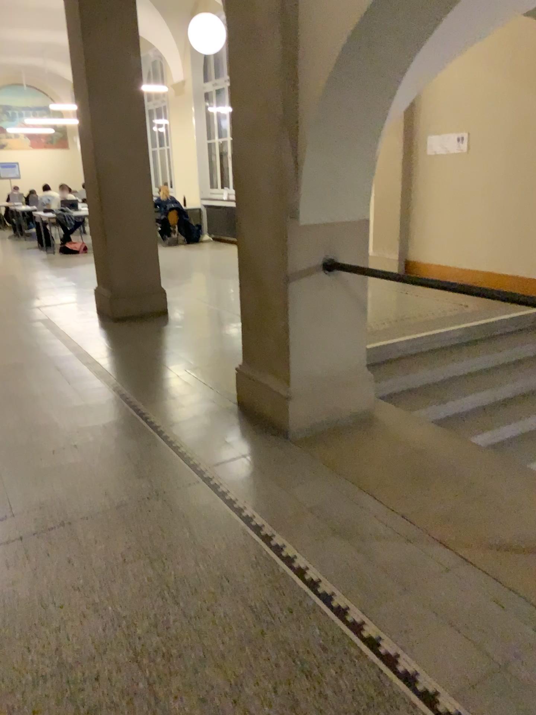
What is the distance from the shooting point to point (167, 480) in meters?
2.86

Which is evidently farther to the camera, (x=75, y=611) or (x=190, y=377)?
(x=190, y=377)

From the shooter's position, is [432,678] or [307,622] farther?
[307,622]

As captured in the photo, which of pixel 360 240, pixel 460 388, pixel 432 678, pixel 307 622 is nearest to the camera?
pixel 432 678

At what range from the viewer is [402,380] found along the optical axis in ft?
15.5

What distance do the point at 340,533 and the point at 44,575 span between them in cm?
114

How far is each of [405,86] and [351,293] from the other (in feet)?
3.50

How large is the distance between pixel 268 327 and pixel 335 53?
1380mm

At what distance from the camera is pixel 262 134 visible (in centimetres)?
299

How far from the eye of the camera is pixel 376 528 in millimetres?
2414

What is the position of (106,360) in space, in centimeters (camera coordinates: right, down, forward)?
(-126, 8, 464)

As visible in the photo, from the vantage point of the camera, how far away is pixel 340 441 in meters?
3.21

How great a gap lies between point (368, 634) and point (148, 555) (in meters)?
0.90

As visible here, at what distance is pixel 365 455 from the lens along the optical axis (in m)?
3.05

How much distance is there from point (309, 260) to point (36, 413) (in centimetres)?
197

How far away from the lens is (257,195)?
10.3 feet

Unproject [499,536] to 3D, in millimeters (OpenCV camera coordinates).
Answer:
(918, 736, 2334)

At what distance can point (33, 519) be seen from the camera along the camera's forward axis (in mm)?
2586

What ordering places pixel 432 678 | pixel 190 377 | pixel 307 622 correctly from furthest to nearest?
pixel 190 377 > pixel 307 622 > pixel 432 678

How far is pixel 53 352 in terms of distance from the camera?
486 centimetres

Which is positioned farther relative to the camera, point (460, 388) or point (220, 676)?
point (460, 388)

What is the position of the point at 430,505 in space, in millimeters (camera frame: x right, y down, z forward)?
(706, 674, 2561)

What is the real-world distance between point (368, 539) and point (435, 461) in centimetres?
78
